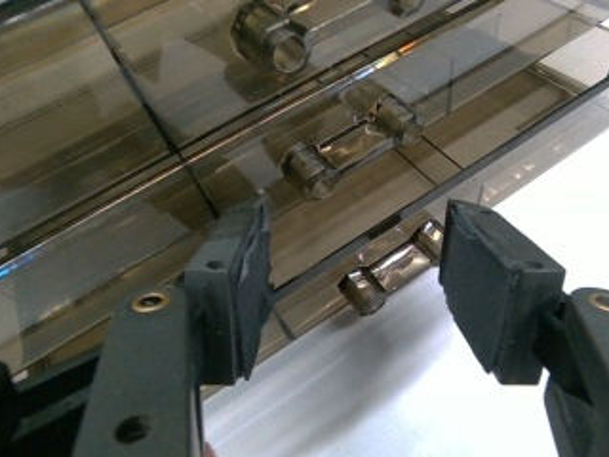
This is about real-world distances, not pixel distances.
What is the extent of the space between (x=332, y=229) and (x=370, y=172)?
0.031 metres

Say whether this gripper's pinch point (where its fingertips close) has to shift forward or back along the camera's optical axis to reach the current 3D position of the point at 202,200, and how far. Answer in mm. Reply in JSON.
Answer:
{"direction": "back", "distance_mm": 26}

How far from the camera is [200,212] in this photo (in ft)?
0.290

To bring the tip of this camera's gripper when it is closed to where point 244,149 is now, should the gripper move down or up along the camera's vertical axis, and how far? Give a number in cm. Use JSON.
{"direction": "up", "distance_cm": 2.5}

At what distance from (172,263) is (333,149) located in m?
0.046

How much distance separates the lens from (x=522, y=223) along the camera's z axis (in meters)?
0.137

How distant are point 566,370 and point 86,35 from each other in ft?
0.304

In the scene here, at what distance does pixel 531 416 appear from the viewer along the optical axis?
4.18 inches

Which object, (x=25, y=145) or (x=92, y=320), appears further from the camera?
(x=92, y=320)

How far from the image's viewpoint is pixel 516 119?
159 mm

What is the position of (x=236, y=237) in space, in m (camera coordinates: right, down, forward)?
(-0.013, 0.002, 0.082)

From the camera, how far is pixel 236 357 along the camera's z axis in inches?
3.04

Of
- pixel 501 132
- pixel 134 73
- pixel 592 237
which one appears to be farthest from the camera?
pixel 501 132

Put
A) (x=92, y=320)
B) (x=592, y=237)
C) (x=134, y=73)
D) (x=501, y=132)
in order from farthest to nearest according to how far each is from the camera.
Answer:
(x=501, y=132) → (x=592, y=237) → (x=92, y=320) → (x=134, y=73)

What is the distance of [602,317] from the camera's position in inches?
2.42

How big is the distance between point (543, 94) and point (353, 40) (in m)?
0.123

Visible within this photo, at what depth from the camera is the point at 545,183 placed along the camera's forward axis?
0.144 meters

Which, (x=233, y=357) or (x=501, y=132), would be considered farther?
(x=501, y=132)

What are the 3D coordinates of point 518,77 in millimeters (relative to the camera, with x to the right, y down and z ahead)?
(92, -65, 171)

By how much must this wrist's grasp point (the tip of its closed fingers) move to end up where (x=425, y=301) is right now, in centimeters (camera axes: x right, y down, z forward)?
(2.2, 1.6, 1.7)

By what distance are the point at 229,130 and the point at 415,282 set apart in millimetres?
80

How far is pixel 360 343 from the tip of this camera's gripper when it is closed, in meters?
0.031

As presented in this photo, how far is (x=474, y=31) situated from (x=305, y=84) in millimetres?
50

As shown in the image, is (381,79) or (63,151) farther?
(381,79)

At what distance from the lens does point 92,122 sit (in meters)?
0.073

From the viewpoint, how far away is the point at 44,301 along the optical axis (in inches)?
3.44

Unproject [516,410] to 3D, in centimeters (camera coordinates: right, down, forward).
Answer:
(5.7, 4.9, 10.8)
